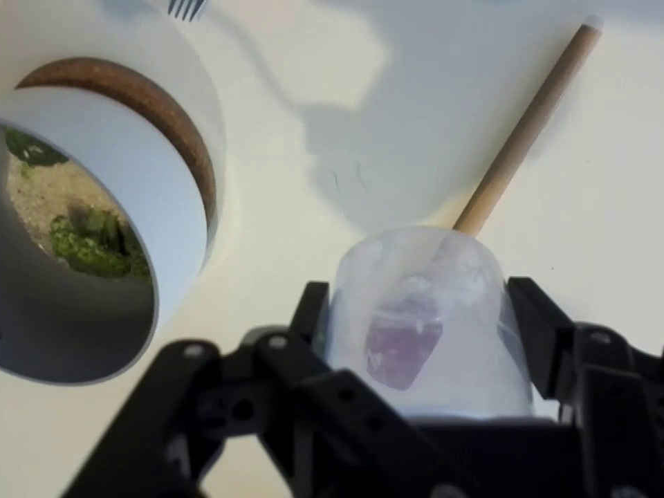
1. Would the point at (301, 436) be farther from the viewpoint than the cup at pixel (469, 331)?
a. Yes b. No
b.
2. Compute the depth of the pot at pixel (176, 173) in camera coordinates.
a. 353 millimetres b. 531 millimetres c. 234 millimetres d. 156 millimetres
a.
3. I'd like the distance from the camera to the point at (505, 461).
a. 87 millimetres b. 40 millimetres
a.
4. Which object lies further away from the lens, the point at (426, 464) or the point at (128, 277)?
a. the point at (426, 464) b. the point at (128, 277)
b.
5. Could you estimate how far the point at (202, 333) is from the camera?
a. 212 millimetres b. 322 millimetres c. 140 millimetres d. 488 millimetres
d.
